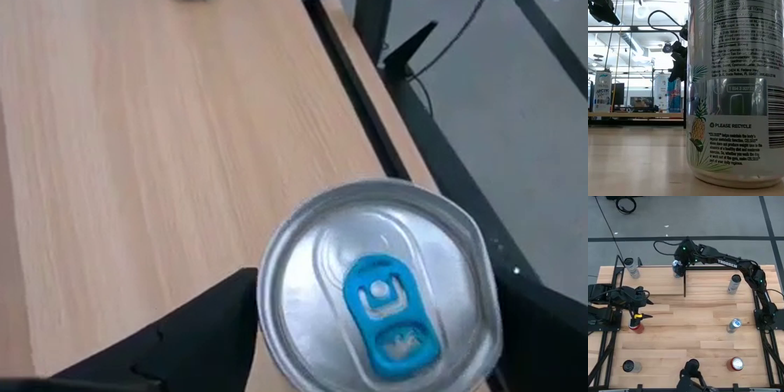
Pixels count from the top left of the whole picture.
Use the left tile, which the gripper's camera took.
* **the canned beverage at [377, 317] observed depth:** 0.093 m
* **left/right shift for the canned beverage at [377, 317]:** left by 0.002 m
